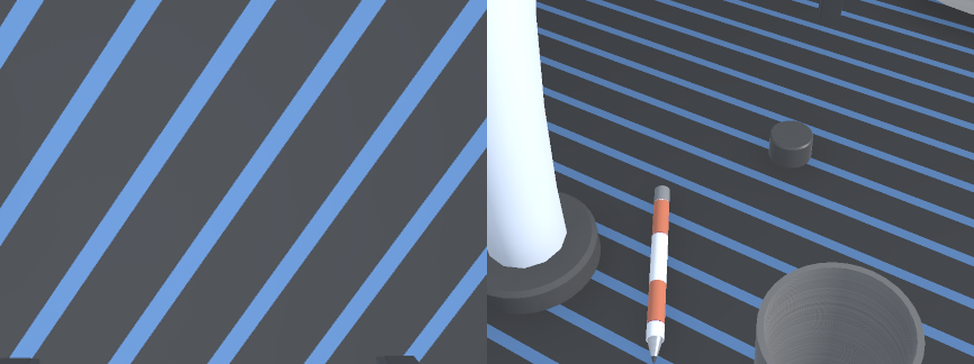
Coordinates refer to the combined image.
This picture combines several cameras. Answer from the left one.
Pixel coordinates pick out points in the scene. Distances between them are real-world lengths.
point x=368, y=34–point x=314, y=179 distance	2.2 inches
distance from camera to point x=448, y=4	7.8 inches
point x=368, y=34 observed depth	7.8 inches
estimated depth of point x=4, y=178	7.5 inches
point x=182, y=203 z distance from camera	7.8 inches
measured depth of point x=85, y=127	7.5 inches
